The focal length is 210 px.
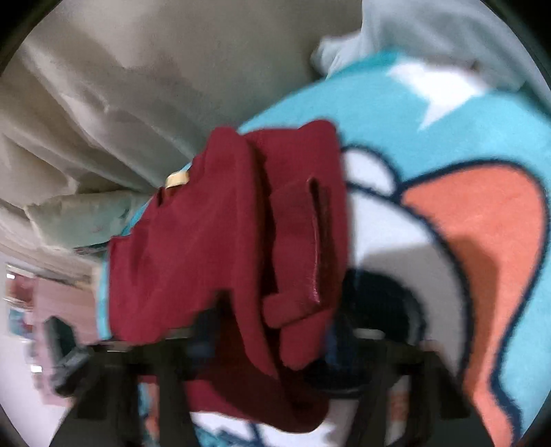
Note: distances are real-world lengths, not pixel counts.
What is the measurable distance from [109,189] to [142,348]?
0.44 m

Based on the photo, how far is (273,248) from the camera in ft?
0.40

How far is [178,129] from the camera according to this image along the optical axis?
26.5 centimetres

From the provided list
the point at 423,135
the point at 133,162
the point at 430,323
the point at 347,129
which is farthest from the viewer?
the point at 133,162

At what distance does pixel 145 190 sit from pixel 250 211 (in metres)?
0.40

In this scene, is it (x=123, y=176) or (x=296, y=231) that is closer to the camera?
(x=296, y=231)

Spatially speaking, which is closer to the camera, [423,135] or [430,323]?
[430,323]

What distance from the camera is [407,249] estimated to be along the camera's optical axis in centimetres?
9.5

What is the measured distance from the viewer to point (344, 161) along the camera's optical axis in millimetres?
133

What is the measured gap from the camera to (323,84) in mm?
160

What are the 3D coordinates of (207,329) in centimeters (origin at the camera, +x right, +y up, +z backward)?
(-2.6, -3.8, -7.7)

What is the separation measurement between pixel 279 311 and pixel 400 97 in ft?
0.56

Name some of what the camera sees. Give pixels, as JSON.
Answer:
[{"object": "blanket", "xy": [447, 120]}]

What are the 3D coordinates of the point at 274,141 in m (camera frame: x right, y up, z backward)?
(0.002, 0.076, -0.157)

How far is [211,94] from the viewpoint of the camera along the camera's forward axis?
0.22 m

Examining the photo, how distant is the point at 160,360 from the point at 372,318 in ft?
0.33

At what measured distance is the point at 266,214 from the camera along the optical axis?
133mm

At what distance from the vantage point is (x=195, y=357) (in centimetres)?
6.6
